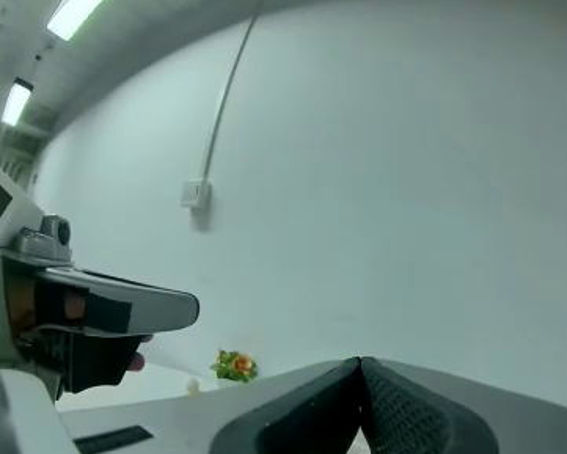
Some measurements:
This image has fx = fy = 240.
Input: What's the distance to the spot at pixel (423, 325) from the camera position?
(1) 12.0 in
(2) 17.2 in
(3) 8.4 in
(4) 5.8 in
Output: (2)
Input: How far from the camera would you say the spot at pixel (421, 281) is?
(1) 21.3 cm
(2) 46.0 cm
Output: (2)
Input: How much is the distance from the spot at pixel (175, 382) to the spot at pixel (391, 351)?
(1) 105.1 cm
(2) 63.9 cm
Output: (2)
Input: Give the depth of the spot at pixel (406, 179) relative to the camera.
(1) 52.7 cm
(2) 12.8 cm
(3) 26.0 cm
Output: (1)
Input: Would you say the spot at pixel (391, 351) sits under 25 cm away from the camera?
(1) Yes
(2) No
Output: (2)
